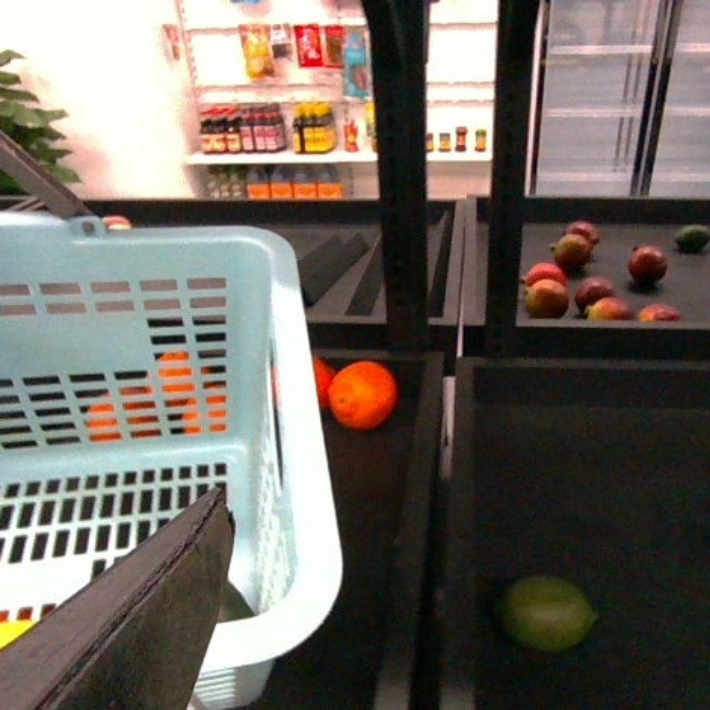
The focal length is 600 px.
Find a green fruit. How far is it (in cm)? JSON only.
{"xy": [547, 614], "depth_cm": 51.5}
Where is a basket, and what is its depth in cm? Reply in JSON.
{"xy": [289, 455], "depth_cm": 26.9}
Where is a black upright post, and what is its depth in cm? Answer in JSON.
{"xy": [402, 183], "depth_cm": 63.8}
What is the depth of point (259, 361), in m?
0.445
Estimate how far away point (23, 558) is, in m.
0.411
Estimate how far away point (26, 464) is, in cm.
45.3
